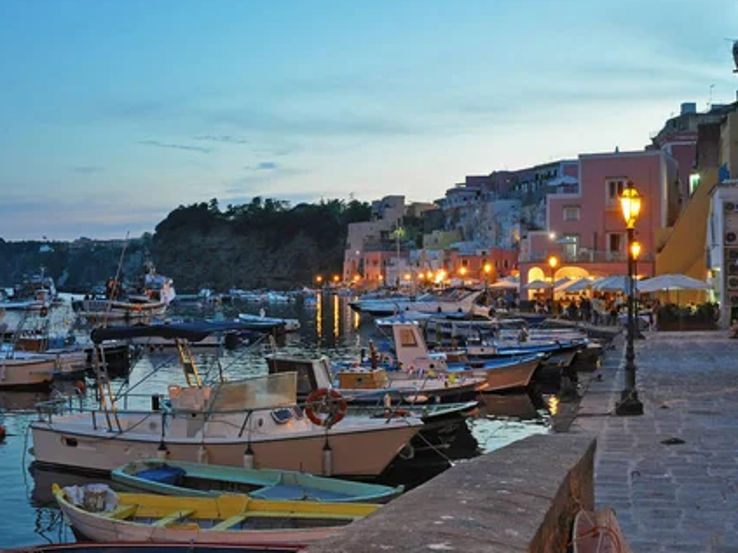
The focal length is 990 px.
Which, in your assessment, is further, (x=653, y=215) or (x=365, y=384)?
(x=653, y=215)

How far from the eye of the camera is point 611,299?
61.9 m

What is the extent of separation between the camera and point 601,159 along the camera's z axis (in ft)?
211

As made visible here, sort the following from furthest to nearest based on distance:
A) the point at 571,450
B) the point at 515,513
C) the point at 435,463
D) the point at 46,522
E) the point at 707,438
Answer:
the point at 435,463 > the point at 46,522 > the point at 707,438 > the point at 571,450 > the point at 515,513

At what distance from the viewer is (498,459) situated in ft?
19.7

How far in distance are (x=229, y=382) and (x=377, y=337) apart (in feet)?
149

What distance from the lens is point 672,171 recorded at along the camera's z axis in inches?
2671

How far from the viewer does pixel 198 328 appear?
73.3 ft

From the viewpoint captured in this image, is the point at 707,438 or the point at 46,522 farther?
the point at 46,522

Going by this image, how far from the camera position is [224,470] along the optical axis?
15272mm

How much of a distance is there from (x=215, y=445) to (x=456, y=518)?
1419cm

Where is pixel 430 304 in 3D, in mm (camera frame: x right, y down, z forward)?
(4064, 1866, 66191)

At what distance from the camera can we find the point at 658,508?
31.3 feet

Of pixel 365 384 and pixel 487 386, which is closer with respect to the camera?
pixel 365 384

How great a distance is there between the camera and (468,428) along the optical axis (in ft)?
87.9

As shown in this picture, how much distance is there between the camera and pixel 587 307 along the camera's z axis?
55162 mm

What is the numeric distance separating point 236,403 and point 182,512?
601 centimetres

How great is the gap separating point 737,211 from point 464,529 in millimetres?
40997

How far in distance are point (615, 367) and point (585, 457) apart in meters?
23.1

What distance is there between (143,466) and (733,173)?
3762 centimetres

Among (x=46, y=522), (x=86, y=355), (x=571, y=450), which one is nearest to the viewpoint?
(x=571, y=450)

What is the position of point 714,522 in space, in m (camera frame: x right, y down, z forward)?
(3.09, 2.20, 8.97)

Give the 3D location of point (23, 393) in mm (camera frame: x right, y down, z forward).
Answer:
(-12941, 4381, 36585)
